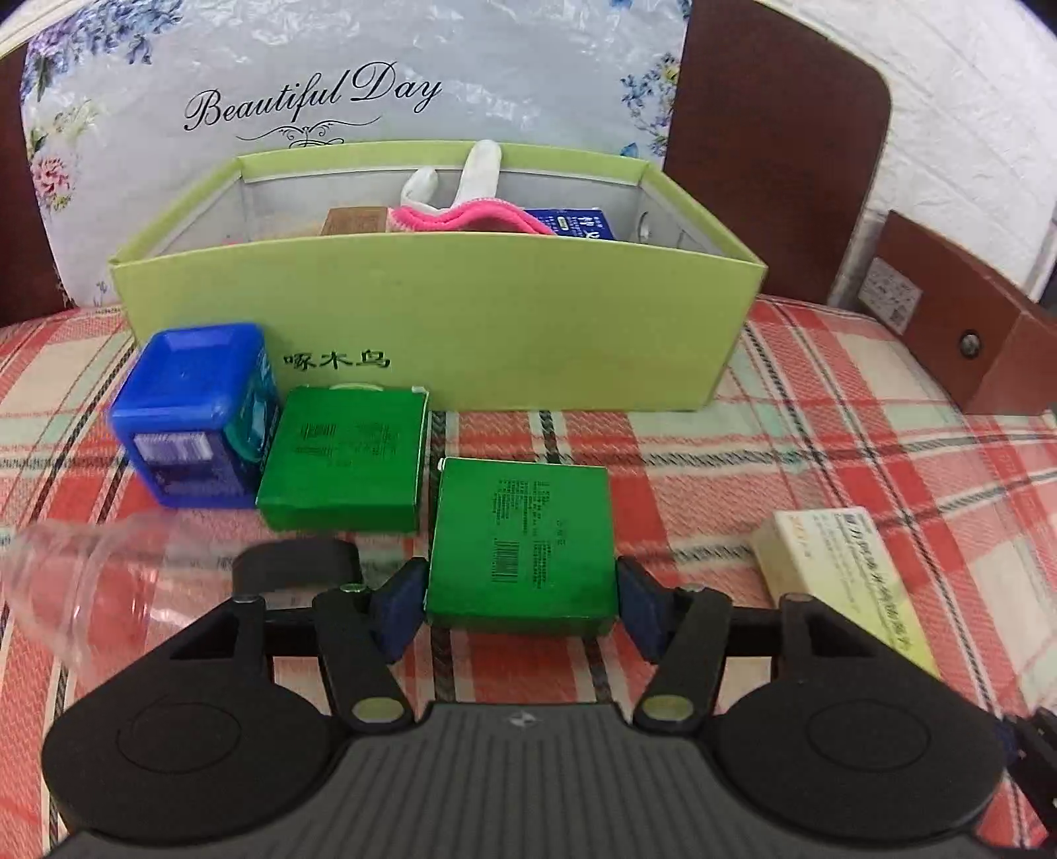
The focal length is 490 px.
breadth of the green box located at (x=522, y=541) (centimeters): 6
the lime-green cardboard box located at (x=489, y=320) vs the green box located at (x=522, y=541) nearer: green box
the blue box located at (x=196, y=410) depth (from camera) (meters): 0.14
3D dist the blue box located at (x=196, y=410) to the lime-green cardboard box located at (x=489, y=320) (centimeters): 12
